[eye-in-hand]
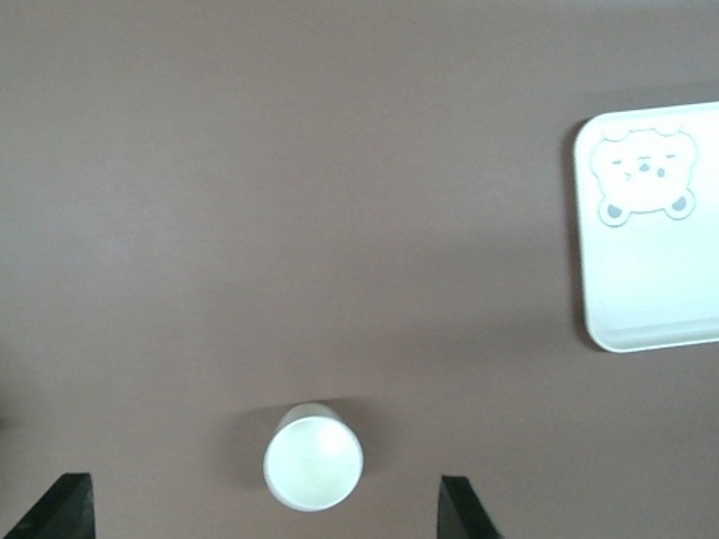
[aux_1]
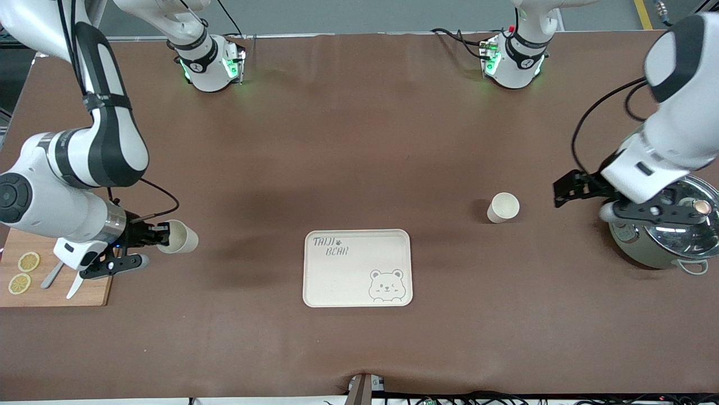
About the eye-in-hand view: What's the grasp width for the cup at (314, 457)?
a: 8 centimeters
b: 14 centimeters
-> a
